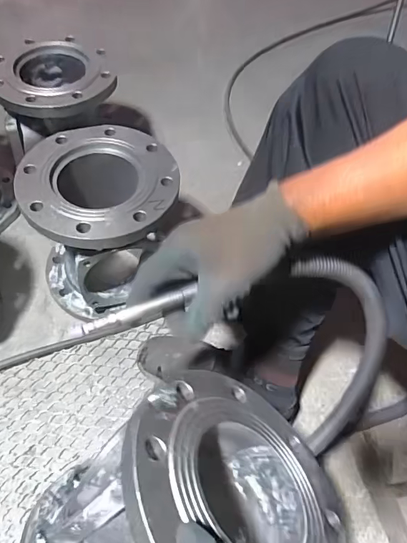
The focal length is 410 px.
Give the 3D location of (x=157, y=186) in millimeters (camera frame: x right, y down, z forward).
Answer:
(-74, -124, 619)

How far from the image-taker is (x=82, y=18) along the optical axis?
162.8 cm

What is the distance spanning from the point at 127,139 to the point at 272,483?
0.533m

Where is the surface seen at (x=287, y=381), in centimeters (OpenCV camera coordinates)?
(11.5, 15.9, 58.4)

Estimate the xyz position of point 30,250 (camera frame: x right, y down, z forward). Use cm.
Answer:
(-35.7, -3.9, 80.2)

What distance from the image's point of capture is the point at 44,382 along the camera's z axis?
0.662 metres

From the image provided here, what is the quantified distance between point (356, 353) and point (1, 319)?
2.104 ft

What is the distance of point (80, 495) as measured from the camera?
1.422 feet

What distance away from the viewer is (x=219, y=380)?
0.452m

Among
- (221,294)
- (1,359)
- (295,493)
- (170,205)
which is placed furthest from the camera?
(1,359)

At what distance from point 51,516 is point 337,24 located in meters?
1.634

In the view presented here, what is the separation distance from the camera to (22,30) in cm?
161.3

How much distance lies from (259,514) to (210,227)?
303 mm

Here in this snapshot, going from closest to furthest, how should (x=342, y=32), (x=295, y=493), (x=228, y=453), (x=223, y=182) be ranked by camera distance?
(x=295, y=493) < (x=228, y=453) < (x=223, y=182) < (x=342, y=32)

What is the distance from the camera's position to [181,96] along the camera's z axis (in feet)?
4.083

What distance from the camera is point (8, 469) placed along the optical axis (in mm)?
573

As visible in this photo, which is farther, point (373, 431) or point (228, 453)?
point (373, 431)

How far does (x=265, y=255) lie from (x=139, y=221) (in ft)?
0.933

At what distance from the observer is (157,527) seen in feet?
0.910

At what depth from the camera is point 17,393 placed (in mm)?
644

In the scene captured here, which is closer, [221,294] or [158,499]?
[158,499]

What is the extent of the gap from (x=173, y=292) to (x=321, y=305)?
273mm

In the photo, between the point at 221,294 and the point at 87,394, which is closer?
the point at 221,294
